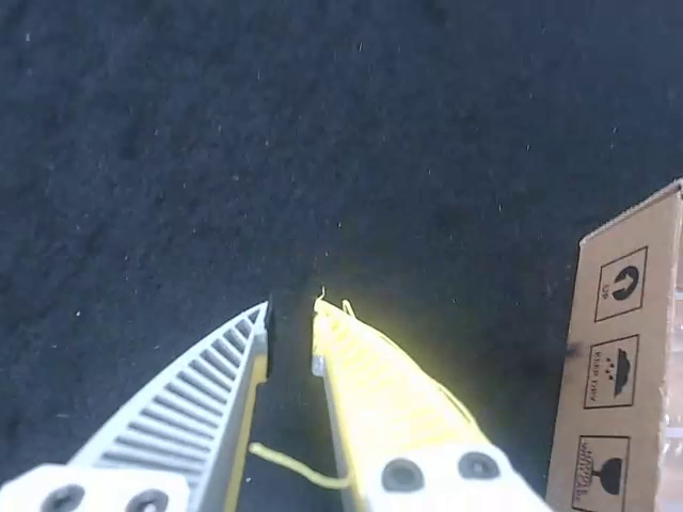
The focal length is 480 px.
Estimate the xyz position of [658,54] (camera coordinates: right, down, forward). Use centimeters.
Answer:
(17.5, -10.4, 25.6)

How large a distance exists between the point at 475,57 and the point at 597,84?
0.208ft

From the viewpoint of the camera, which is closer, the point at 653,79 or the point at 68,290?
the point at 68,290

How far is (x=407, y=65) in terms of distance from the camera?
8.81 inches

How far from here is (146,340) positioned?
161 mm

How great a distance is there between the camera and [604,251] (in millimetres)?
186

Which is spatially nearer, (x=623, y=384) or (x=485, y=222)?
(x=623, y=384)

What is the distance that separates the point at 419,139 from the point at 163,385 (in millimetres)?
153

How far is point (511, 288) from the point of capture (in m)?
0.19

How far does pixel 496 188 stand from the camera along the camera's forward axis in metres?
0.21

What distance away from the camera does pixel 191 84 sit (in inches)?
7.91

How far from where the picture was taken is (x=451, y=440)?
8.4cm

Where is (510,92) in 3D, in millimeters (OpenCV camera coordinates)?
(85, -74, 228)

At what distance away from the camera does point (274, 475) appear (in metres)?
0.15

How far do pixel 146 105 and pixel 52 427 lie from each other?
12.1 cm

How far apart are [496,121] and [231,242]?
0.434ft

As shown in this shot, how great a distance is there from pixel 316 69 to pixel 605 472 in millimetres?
184

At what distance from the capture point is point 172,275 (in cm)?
17.0

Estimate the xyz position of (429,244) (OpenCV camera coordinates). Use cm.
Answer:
(3.9, -0.2, 19.1)

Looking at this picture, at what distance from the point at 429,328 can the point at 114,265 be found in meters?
0.11
